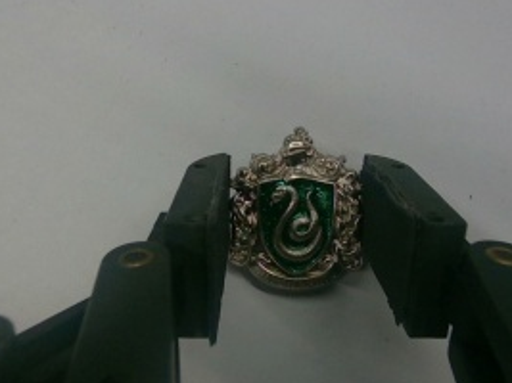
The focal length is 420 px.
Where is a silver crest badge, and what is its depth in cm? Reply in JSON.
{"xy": [296, 198], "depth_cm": 8.5}
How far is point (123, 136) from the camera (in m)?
0.124
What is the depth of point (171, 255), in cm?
7.2
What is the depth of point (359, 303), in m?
0.103
